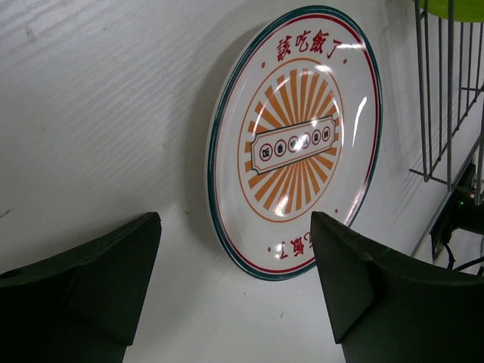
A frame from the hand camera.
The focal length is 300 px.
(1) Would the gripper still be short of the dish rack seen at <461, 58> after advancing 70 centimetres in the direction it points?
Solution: No
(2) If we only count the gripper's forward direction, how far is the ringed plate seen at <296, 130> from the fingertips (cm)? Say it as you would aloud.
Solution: Seven centimetres
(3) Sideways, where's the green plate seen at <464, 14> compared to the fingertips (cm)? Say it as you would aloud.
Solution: Right eighteen centimetres
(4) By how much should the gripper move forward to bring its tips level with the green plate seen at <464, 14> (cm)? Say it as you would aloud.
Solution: Sixteen centimetres
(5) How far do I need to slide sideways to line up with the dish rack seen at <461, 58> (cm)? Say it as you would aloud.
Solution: Right twenty-nine centimetres
